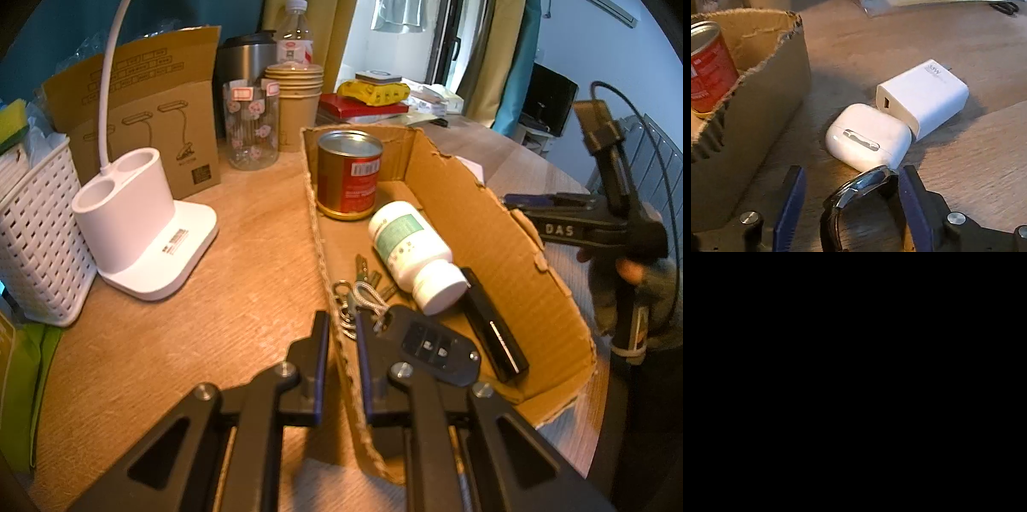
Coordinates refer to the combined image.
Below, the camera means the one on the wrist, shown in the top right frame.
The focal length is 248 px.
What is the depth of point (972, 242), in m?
0.06
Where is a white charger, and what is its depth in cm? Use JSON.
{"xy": [922, 96], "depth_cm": 16.6}
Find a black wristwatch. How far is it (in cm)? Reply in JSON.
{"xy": [855, 228], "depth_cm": 13.4}
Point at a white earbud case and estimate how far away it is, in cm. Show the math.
Pixel: (869, 136)
Edges: (834, 119), (902, 158)
Size in pixels = sqrt((902 - 834)**2 + (158 - 119)**2) = 78 px
True size ~ 5.0 cm
Distance = focal length * true size / size in pixels = 248 * 5.0 / 78 = 15.9 cm
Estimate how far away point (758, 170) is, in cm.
16.0
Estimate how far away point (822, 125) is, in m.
0.19
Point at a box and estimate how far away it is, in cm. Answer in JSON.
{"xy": [759, 101], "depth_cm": 13.5}
